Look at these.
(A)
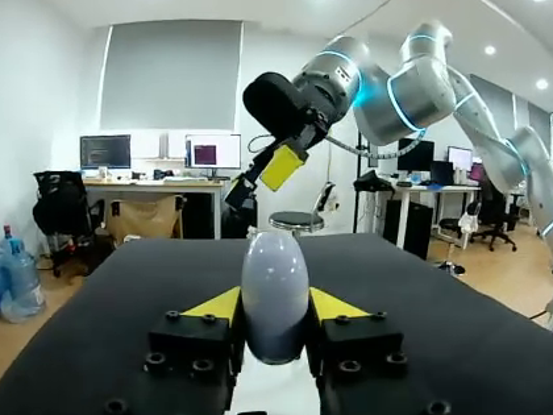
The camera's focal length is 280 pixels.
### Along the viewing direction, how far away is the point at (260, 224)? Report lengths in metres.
3.0 m

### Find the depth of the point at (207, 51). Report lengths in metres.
2.6 m

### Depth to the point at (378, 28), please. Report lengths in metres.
2.4 m

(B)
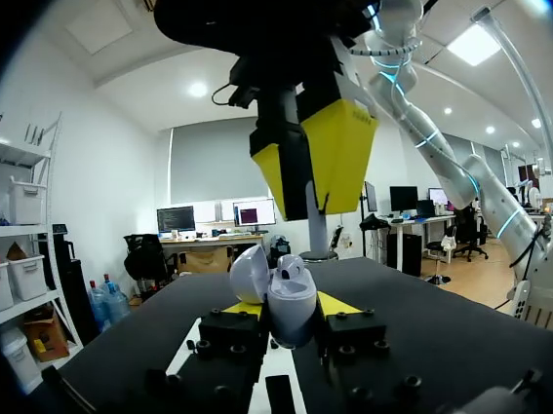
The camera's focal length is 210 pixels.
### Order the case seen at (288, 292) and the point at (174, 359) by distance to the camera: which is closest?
the case seen at (288, 292)

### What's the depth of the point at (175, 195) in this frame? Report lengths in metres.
2.9 m

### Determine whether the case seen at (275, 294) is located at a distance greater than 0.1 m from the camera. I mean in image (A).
nope

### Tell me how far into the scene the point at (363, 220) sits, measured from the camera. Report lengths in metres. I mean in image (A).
3.0 m

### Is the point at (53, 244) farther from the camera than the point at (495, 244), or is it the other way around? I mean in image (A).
the point at (495, 244)

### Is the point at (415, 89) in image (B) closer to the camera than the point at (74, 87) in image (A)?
yep

